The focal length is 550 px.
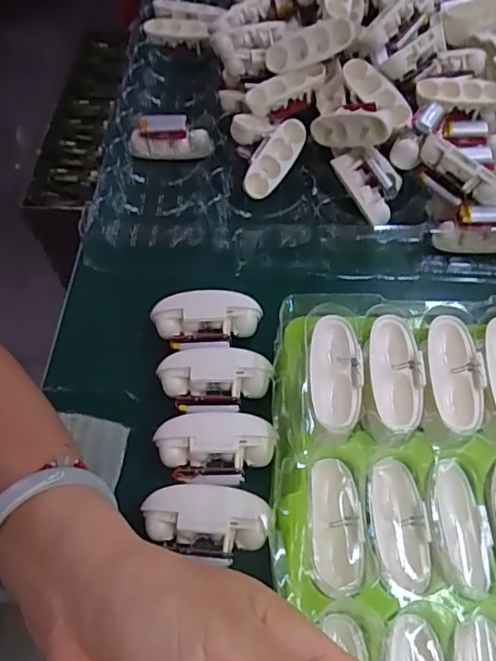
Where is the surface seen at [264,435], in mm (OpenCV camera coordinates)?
(9, 57, 289)

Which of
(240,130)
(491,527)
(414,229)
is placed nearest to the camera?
(491,527)

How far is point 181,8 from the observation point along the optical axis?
0.519 meters

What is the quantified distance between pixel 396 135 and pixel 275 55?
0.353 ft

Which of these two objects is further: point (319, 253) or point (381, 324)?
point (319, 253)

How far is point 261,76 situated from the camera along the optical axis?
44.0cm

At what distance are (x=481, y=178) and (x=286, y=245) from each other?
5.24 inches

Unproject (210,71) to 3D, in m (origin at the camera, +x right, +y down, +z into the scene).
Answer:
(-0.029, -0.207, 0.470)

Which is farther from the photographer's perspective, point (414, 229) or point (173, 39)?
point (173, 39)

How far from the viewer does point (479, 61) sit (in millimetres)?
433

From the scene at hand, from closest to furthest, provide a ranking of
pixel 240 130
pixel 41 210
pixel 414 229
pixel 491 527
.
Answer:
1. pixel 491 527
2. pixel 414 229
3. pixel 240 130
4. pixel 41 210

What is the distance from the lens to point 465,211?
36.9 centimetres

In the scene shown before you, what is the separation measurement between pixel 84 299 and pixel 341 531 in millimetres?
224

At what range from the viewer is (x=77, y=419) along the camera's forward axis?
1.064ft

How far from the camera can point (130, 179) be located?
43.0 cm

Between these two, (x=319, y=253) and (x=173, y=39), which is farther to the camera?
(x=173, y=39)

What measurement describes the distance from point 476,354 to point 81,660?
9.17 inches

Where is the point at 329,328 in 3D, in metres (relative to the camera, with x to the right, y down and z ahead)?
(0.045, 0.000, 0.301)

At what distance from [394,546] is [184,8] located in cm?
48.5

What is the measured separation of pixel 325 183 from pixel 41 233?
0.936 meters

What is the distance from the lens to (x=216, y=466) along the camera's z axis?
28.7 centimetres

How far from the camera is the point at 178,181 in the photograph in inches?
16.72

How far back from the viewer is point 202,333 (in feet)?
1.092
